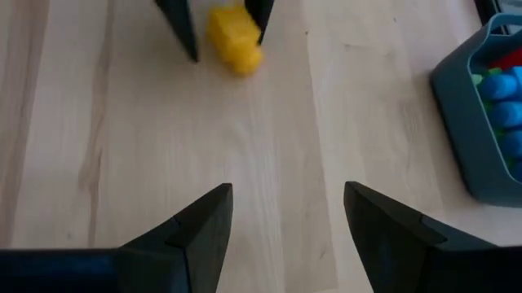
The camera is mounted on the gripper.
To pass between the yellow block near (232, 29) and the blue block near (504, 114) without going around either, which side of the blue block near (504, 114) should the fingers skim past, right or left?
Answer: left
Tapping the blue block near (504, 114) on its right edge sends it which way, toward the centre or away from the centre of the image?
Answer: toward the centre
